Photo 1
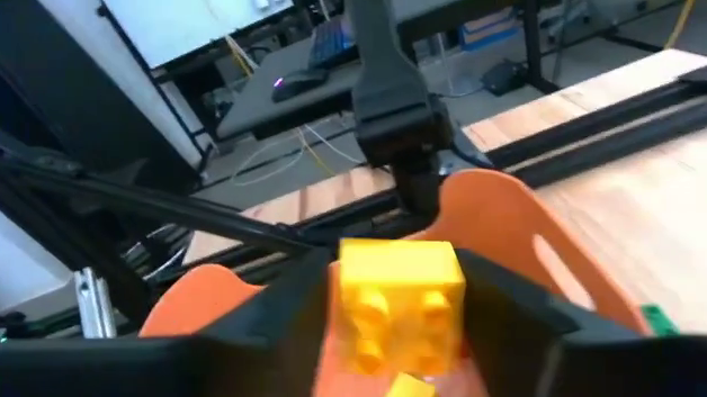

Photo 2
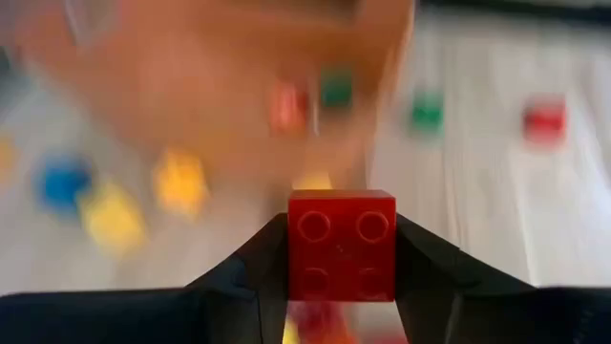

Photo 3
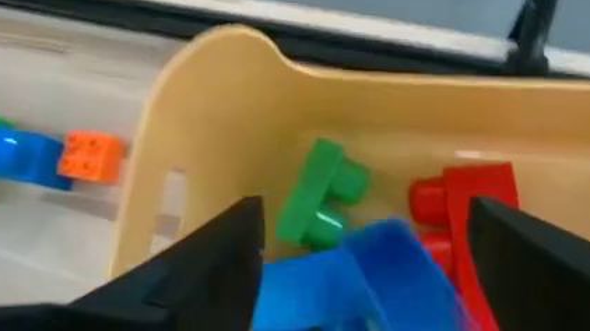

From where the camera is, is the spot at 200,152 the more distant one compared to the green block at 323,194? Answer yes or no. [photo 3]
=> No.
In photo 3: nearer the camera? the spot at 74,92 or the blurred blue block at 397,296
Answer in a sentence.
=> It's the blurred blue block at 397,296.
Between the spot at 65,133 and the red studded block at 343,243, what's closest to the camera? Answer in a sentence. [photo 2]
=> The red studded block at 343,243 is nearer the lens.
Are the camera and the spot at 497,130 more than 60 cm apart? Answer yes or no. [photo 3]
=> No.
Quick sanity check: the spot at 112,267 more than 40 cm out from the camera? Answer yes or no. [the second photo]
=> No.
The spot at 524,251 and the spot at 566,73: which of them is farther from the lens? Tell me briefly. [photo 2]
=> The spot at 566,73, I'd say.
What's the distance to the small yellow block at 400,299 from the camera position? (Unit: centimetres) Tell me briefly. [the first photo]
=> 9.0 cm or so.
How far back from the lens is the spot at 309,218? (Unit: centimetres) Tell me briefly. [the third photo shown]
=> Around 27.1 cm.
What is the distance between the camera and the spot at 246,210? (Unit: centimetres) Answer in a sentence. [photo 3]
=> The depth is 9.8 cm.
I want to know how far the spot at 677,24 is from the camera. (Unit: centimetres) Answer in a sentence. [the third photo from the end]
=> The spot at 677,24 sits about 225.3 cm away.
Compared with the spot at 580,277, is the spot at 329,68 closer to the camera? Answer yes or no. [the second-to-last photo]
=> No.
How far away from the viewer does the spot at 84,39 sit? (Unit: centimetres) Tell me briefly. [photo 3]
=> 36.7 cm from the camera.
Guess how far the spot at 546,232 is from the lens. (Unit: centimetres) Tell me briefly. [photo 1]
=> Approximately 21.1 cm.
